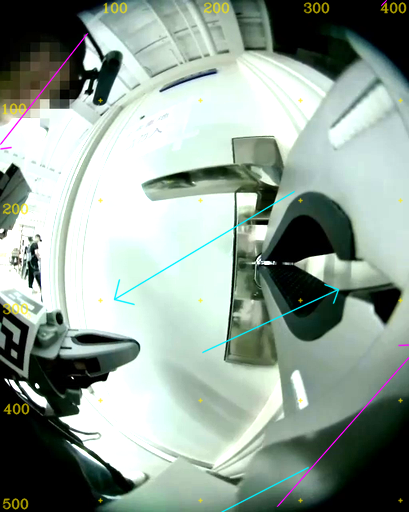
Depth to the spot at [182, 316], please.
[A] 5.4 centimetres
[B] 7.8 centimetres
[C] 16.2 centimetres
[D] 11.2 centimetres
[C]
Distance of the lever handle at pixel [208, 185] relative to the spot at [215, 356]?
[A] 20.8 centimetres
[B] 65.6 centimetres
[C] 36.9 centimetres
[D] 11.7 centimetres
[A]
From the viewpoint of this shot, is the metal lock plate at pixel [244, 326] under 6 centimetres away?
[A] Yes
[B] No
[B]
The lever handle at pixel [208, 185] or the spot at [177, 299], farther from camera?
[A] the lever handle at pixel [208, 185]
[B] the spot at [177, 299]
[B]
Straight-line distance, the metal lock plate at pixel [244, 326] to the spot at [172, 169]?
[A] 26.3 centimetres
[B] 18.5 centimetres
[A]
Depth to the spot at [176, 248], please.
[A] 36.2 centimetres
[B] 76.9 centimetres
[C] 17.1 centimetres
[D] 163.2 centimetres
[C]
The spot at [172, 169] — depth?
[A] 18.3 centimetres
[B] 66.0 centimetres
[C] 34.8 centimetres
[A]
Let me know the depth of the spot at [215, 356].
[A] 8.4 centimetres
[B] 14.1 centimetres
[B]
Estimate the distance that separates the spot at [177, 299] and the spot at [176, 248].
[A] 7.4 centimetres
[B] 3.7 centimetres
[A]
